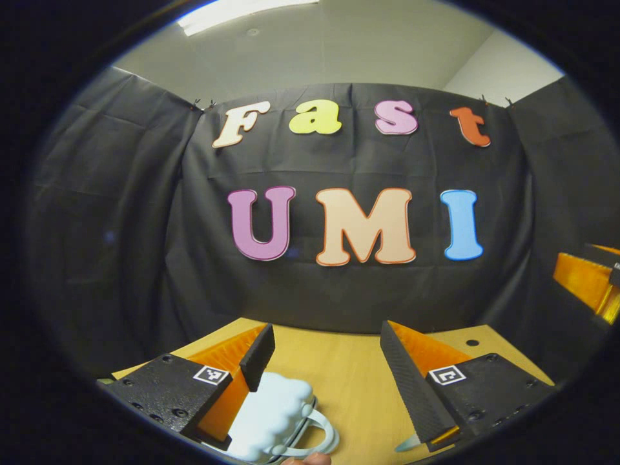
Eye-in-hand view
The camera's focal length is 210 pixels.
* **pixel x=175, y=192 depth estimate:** 32.2 in.
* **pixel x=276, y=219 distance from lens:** 27.9 in.
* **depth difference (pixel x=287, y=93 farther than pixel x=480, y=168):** 5.5 in.
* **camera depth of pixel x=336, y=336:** 26.3 in.
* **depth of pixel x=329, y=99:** 26.3 in.
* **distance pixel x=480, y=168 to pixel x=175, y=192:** 52.1 in.
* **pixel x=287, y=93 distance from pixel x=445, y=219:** 33.9 in.
